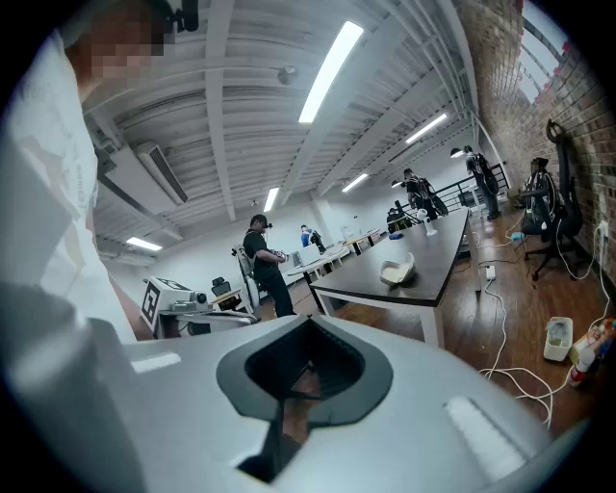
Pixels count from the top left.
what is distance of the spot at 303,206 to the camera
Answer: 528 cm
I want to know how far the spot at 233,235 is from the camera.
Answer: 410 cm
From this vantage point, how far off is the spot at 203,159?
Answer: 192 cm
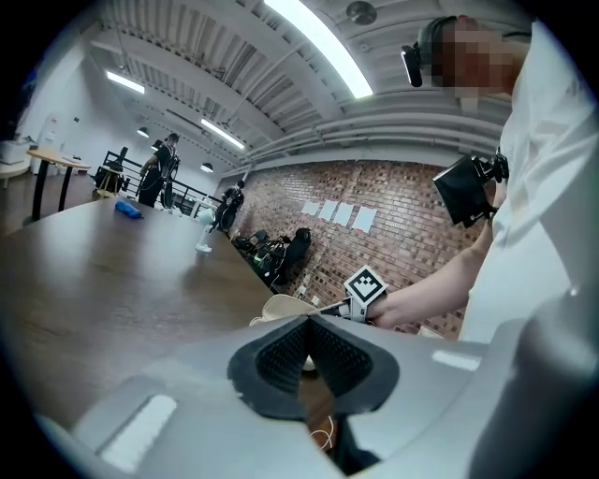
what is distance of the spot at 282,171 to the camera
Answer: 305 cm
I want to know how far the spot at 402,224 is from the camera.
Answer: 124 cm
From this vantage point, how far off is the spot at 215,231?
Answer: 94 cm
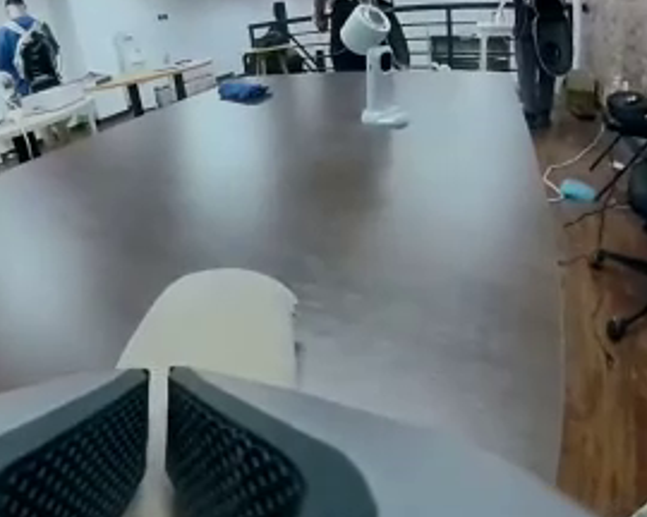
what is distance of the spot at 432,317 to the camera
Answer: 25 cm
I want to know how far the spot at 437,302 is from the camera.
Answer: 26 cm
From this vantage point, how far off is the spot at 197,257?
Answer: 29 cm
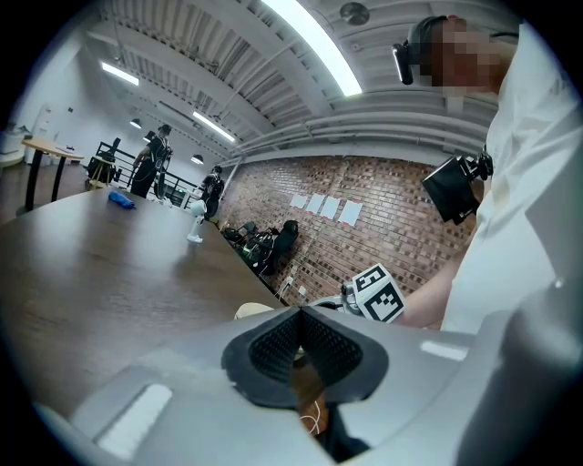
what is distance of the spot at 365,240 to the camera
Answer: 136 cm
I want to know how far the spot at 372,120 is from the camera.
Answer: 139 cm
From this vantage point, how far off is the spot at 379,213?
Answer: 135 cm
